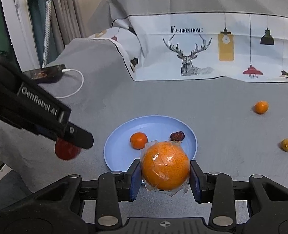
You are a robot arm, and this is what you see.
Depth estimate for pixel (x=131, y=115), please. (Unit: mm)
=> 538 mm
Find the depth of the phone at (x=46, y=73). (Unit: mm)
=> 449 mm
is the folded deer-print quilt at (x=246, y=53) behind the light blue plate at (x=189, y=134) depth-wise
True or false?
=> True
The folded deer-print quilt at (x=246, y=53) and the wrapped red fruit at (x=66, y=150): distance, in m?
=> 0.714 m
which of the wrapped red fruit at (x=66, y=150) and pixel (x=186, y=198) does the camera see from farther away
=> Pixel (x=186, y=198)
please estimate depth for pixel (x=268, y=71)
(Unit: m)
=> 0.611 m
